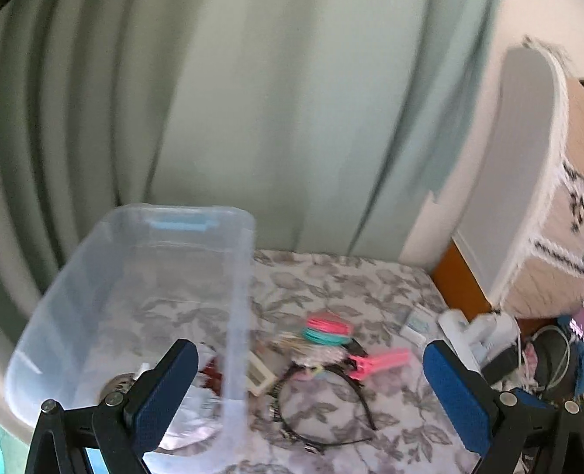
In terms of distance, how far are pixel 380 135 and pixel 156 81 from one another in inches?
13.46

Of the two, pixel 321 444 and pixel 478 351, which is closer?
pixel 321 444

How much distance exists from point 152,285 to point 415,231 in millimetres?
526

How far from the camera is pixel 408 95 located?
346 millimetres

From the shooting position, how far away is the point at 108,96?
29.4 cm

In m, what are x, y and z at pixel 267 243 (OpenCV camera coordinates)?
(-0.046, 0.012, 0.510)

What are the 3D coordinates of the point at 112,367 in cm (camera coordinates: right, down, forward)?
(-25.1, 16.9, 27.6)

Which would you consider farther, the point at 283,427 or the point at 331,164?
the point at 331,164

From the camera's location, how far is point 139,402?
61 mm

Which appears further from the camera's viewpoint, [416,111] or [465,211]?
[465,211]

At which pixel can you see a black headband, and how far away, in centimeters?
[323,406], 28.5 centimeters

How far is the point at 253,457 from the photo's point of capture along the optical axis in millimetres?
220

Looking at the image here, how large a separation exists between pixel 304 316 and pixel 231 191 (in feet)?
0.75

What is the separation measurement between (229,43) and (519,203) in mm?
481

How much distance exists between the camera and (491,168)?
38.9cm

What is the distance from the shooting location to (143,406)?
0.197ft

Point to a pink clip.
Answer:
(379,360)

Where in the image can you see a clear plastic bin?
(240, 296)

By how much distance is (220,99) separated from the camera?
32.1cm

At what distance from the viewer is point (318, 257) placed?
52.5 centimetres
